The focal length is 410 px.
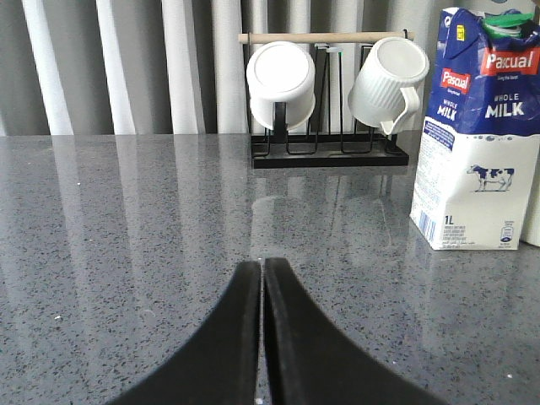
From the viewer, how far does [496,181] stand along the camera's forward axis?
34.2cm

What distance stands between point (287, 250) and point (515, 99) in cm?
22.1

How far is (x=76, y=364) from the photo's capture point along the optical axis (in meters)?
0.255

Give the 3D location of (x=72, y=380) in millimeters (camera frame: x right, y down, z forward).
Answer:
(-116, 115, 244)

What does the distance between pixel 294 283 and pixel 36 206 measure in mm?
460

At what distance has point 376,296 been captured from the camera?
1.024 feet

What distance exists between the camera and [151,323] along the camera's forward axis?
0.945ft

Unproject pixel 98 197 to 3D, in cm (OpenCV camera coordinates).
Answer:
(-20.3, 1.6, 49.0)

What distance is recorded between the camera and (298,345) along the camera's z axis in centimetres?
7.2

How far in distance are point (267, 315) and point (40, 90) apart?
0.802 meters

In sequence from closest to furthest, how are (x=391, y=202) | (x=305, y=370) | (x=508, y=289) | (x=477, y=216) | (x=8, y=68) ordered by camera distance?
(x=305, y=370) → (x=508, y=289) → (x=477, y=216) → (x=391, y=202) → (x=8, y=68)

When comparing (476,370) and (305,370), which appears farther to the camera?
(476,370)

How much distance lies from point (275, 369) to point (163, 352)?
0.210 m

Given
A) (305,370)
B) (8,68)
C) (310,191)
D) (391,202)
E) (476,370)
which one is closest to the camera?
(305,370)

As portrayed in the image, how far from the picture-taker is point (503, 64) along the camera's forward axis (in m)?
0.311

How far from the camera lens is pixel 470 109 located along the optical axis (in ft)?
1.058

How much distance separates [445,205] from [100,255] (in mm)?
304

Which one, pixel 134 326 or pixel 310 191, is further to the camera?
pixel 310 191

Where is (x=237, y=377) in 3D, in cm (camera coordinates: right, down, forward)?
(-0.5, 3.0, 6.5)

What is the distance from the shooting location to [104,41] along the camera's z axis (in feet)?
2.277

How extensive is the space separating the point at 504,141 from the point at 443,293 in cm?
12.8

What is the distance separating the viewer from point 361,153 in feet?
2.018

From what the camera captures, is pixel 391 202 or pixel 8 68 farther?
pixel 8 68
